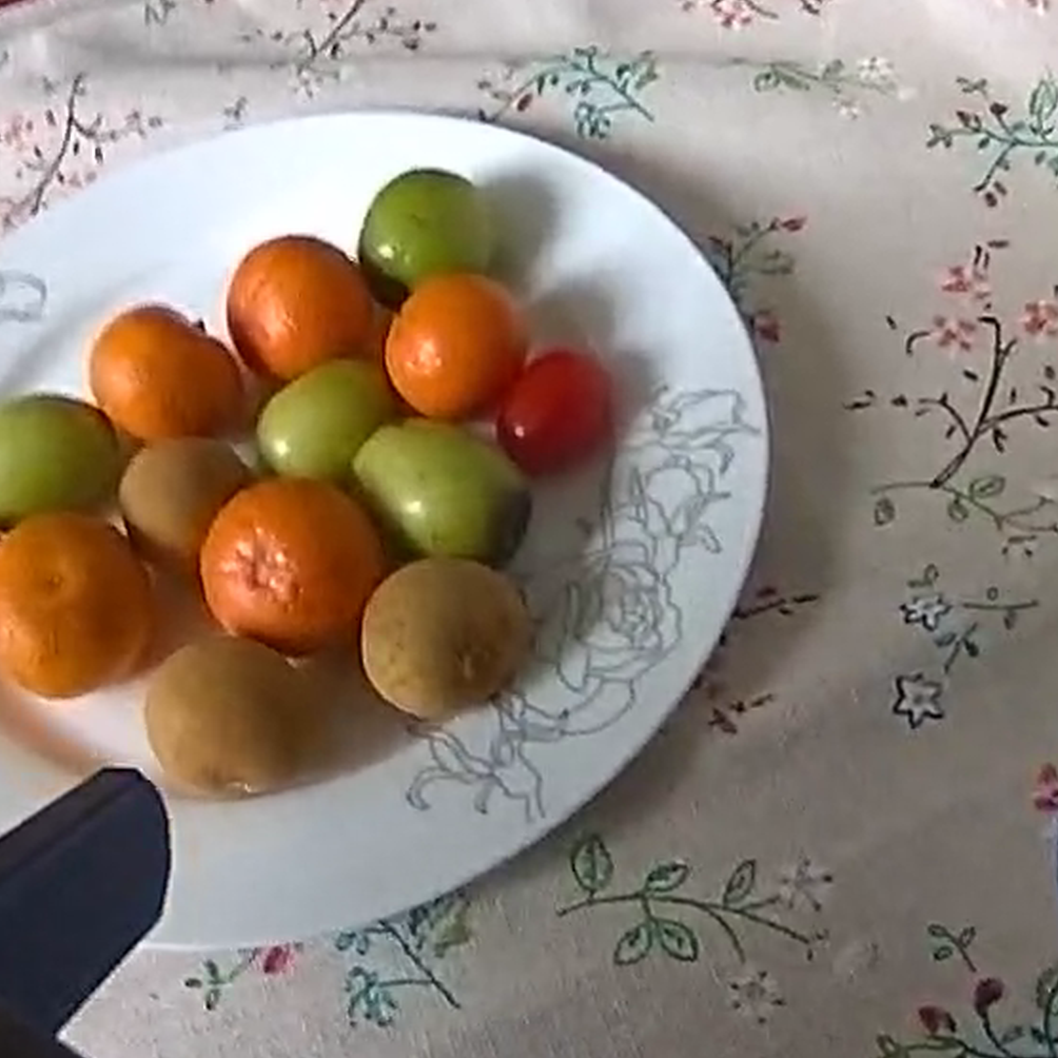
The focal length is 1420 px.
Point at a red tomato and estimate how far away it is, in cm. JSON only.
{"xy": [550, 415], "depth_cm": 27.4}
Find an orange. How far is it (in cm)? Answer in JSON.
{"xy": [297, 560], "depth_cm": 24.5}
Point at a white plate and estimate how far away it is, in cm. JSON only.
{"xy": [634, 552], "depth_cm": 26.2}
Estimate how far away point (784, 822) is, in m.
0.237
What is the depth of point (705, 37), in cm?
37.3
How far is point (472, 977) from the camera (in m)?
0.225
